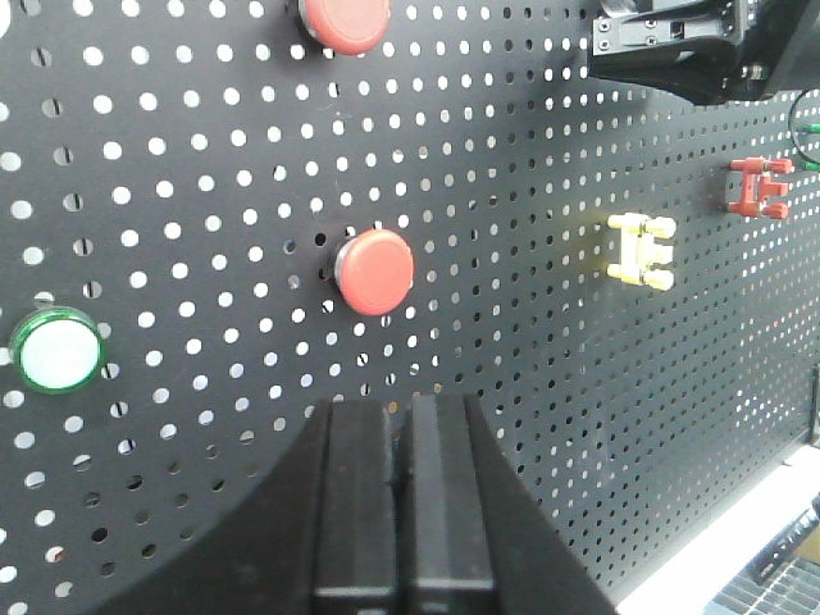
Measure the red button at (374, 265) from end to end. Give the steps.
Actual size ≈ 3.7 cm
Edge pixels: (374, 229), (374, 314)
Apparent size = 314 - 229 = 85 px
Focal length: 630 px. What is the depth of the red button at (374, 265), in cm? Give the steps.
Distance from the camera = focal length * actual size / apparent size = 630 * 3.7 / 85 = 27.4 cm
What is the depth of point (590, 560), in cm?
46.3
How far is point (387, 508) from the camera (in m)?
0.08
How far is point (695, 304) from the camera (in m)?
0.50
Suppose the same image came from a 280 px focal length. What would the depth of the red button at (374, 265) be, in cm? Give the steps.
Distance from the camera = focal length * actual size / apparent size = 280 * 3.7 / 85 = 12.2 cm
